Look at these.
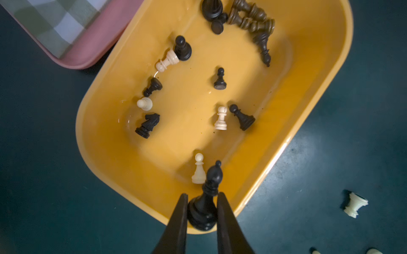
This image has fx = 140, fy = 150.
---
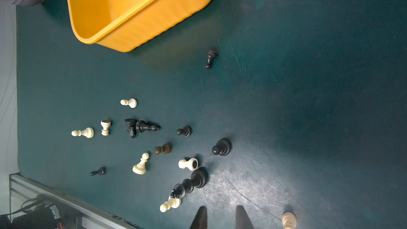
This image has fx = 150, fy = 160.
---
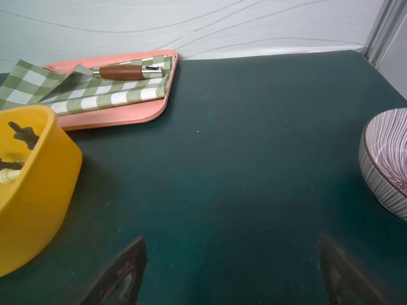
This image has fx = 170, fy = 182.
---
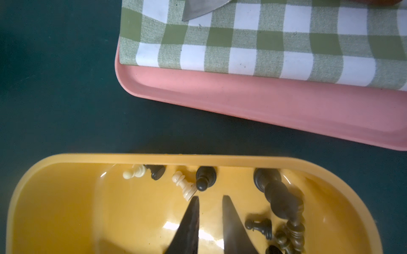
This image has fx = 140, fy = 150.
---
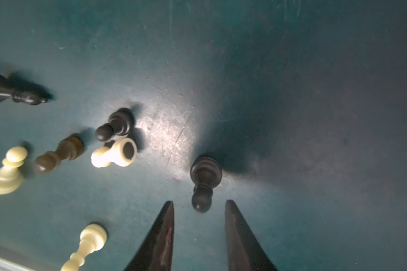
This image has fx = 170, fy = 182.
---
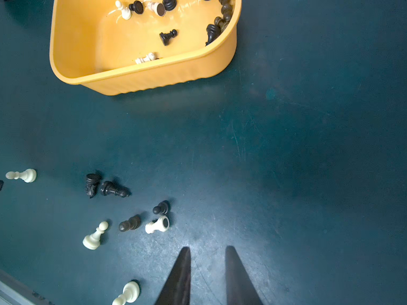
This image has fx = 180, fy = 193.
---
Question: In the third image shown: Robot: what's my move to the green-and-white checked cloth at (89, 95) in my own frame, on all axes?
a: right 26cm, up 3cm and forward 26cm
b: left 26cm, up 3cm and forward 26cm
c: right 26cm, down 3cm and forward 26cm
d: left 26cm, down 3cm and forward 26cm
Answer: b

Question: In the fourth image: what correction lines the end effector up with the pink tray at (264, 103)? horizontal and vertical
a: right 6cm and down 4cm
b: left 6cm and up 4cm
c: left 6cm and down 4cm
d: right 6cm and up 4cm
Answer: d

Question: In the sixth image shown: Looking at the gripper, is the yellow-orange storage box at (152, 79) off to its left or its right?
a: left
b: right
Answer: a

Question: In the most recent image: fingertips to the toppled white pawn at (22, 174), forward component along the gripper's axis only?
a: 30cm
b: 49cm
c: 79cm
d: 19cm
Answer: d

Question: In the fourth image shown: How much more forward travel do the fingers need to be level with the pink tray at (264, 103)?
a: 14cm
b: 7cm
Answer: b

